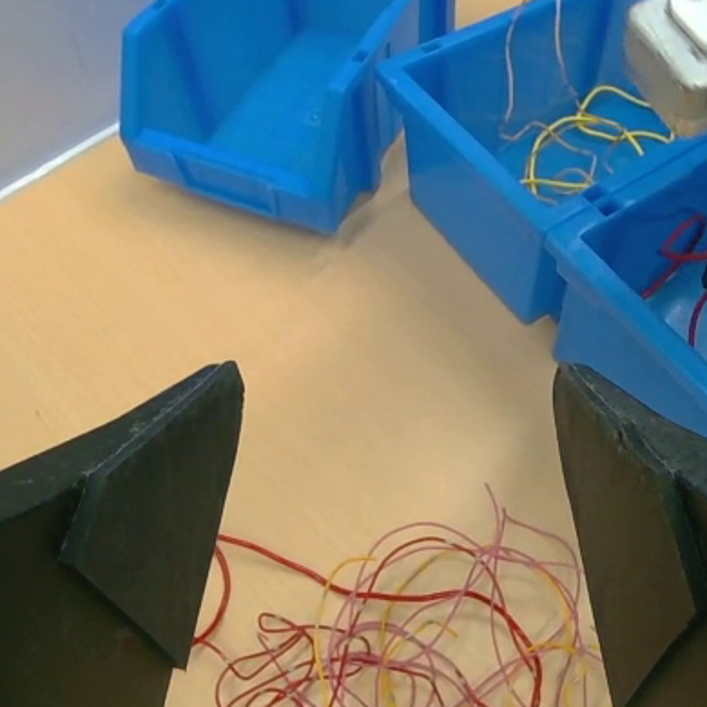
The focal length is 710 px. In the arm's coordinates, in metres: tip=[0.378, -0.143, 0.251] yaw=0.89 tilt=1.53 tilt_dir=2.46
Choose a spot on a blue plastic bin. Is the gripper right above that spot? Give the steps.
Blue plastic bin: at (256, 107)
Where the gripper would land: (433, 627)
Error right in the picture ≈ -0.128 m
Error up in the picture ≈ 0.365 m
Picture right, in the arm's axes = (cos(yaw), sin(yaw)) = (cos(0.89), sin(0.89)) = (0.629, 0.777)
Picture up, in the arm's axes = (-sin(yaw), cos(yaw)) = (-0.777, 0.629)
Move = error right · picture right + error up · picture up = -0.128 · (0.629, 0.777) + 0.365 · (-0.777, 0.629) = (-0.364, 0.130) m
New position = tip + move = (0.378, -0.143) + (-0.364, 0.130) = (0.014, -0.013) m
Distance to move = √((-0.364)² + 0.130²) = 0.387 m
Lined up (within 0.02 m)? 0.387 ≥ 0.02, so no
